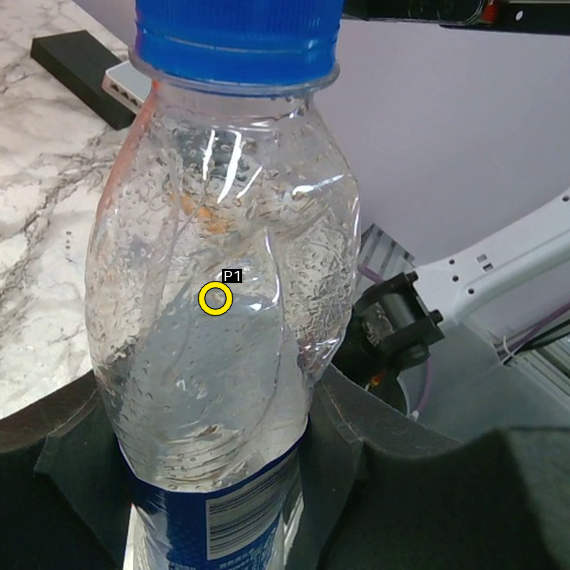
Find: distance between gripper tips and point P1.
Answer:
0.076 m
